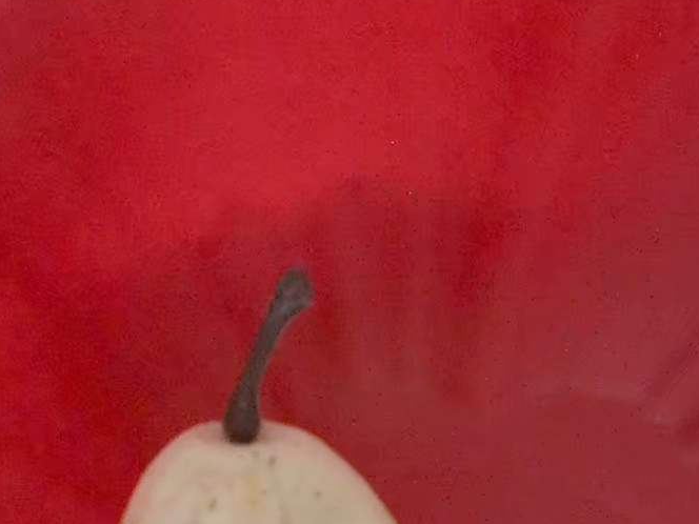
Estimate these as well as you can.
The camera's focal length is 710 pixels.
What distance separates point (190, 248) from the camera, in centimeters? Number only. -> 10.0
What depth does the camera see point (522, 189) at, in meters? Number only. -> 0.108
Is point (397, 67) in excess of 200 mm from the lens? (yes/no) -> No.
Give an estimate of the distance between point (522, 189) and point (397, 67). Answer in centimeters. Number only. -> 2.6
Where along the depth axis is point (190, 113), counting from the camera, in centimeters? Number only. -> 9.0
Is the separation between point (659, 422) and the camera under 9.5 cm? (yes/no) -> No.
